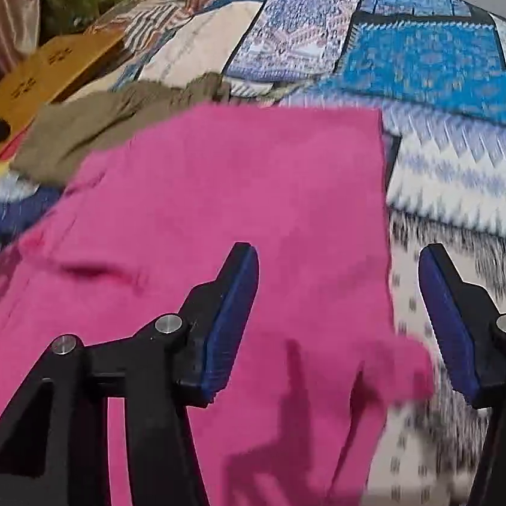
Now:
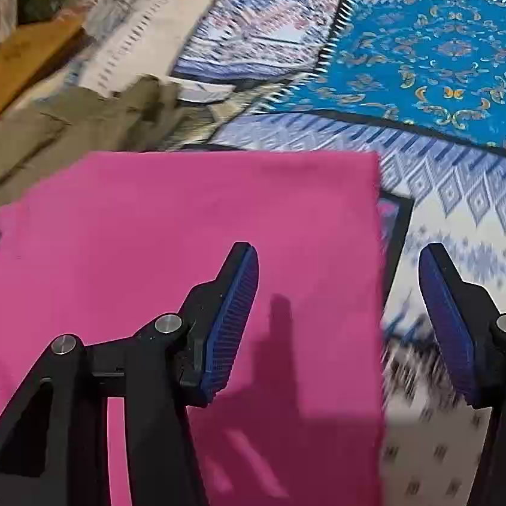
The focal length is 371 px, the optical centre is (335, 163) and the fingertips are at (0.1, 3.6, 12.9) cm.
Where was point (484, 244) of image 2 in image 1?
[445, 161]
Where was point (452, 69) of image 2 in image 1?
[428, 71]
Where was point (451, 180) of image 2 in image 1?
[424, 127]
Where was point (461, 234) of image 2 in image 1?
[430, 154]
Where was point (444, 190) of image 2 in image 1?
[420, 132]
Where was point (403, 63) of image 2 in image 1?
[395, 67]
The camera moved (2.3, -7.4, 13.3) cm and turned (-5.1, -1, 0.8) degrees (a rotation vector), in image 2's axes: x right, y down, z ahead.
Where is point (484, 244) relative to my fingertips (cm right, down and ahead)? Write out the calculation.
In image 1: (445, 161)
Lens distortion: noticeable, but triangulation still works here
With the camera's turn undone = (445, 161) rotated by (5.1, 1, -0.8) degrees = (452, 126)
Shift in y = 126 - 244 = -118 px
Pixels from centre = 126 - 163 = -37 px
Depth = (focal length * move down - pixels from centre * move ahead) / shift = (371 * (-7.4) - (-37) * 13.3) / (-118) = (-2745.4 - (-492.1)) / (-118) = -2253.3 / (-118) = 19.1 cm
Right of the camera: about 8.3 cm
Down from the camera: about 4.6 cm
From the fingertips = (right, down, depth) - fingertips = (8.3, 4.6, 19.1) - (0.1, 3.6, 12.9) = (8.2, 1.0, 6.2) cm
Would closing now pinch that exact spot? no
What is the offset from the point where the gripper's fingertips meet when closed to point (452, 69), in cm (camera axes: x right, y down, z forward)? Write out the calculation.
In image 1: (428, 71)
Lens distortion: small
With the camera's turn undone = (428, 71) rotated by (5.1, 1, -0.8) degrees = (436, 33)
Shift in y = 33 - 69 = -36 px
Pixels from centre = 33 - 163 = -130 px
Depth = (focal length * move down - pixels from centre * move ahead) / shift = (371 * (-7.4) - (-130) * 13.3) / (-36) = (-2745.4 - (-1729)) / (-36) = -1016.4 / (-36) = 28.2 cm
Right of the camera: about 9.4 cm
Down from the camera: about -7.5 cm
From the fingertips = (right, down, depth) - fingertips = (9.4, -7.5, 28.2) - (0.1, 3.6, 12.9) = (9.3, -11.1, 15.3) cm
Would closing now pinch that exact spot? no
